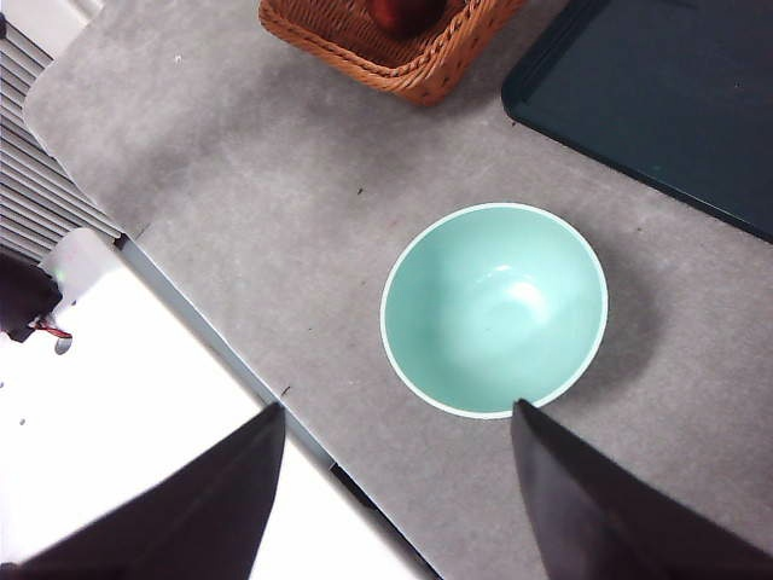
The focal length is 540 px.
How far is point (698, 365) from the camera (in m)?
0.290
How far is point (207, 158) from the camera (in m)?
0.494
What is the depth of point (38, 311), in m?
0.482
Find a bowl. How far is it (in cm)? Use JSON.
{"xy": [495, 296], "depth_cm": 34.5}
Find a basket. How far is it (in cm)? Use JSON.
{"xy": [419, 69], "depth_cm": 35.9}
